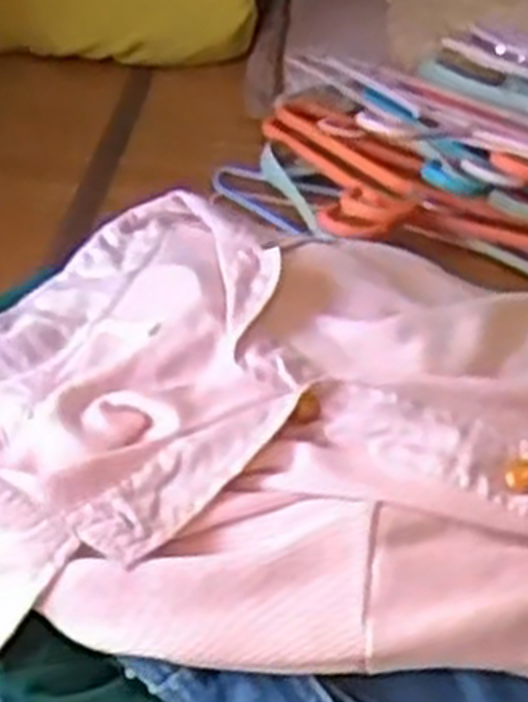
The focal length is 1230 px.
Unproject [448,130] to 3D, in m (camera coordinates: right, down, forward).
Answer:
(0.156, -0.188, 1.065)

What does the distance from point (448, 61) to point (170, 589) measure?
32.99 inches

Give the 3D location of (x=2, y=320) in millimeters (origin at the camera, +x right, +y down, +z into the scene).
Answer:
(-152, -18, 702)

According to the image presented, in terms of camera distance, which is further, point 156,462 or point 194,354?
point 194,354

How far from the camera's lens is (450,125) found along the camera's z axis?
107.5 cm

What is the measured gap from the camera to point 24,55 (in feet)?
4.312

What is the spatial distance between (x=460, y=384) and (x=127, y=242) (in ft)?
0.779

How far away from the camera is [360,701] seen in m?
0.558

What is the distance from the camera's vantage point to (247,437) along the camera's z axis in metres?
0.601

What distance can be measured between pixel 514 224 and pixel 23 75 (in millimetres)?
562

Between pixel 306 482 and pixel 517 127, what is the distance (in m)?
0.579

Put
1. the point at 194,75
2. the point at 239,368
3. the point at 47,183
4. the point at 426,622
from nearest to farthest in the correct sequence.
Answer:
the point at 426,622
the point at 239,368
the point at 47,183
the point at 194,75

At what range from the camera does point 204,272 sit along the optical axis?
2.308 feet

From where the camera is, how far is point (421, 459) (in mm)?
592

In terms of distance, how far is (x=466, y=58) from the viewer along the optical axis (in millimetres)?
1258

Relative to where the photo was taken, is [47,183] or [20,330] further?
[47,183]

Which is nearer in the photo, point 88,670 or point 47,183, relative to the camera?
point 88,670

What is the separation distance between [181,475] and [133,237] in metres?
0.219

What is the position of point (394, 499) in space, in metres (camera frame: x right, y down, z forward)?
(0.060, 0.069, 0.581)

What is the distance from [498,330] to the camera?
690 millimetres

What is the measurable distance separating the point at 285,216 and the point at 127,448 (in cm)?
58.5

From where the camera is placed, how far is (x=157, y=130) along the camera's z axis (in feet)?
3.909

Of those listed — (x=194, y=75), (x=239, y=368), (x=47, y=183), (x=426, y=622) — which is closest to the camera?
(x=426, y=622)
